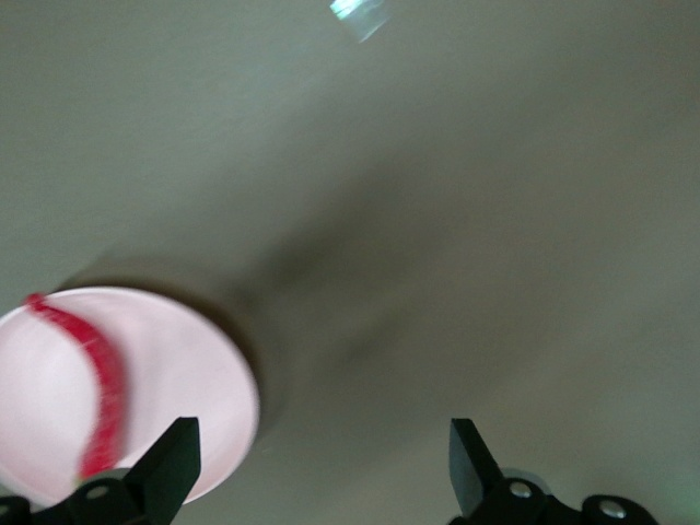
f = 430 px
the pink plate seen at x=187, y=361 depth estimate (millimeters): 323
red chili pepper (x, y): x=104, y=383
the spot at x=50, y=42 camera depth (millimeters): 253
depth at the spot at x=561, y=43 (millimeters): 286
